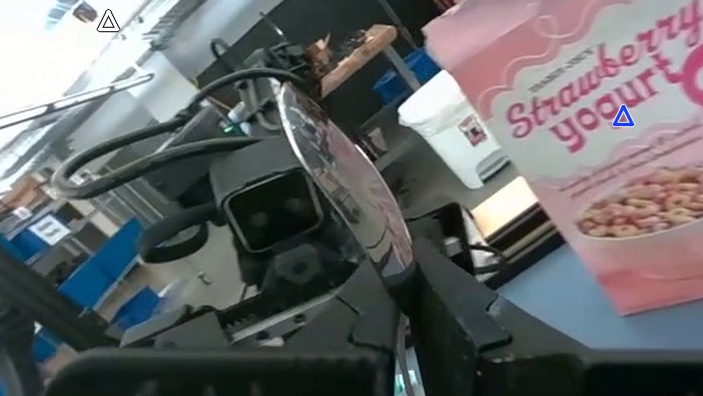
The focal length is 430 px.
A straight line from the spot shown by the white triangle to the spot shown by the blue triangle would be 16.4 feet long.
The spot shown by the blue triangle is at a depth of 0.9 feet.
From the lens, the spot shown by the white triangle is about 13.8 feet away.
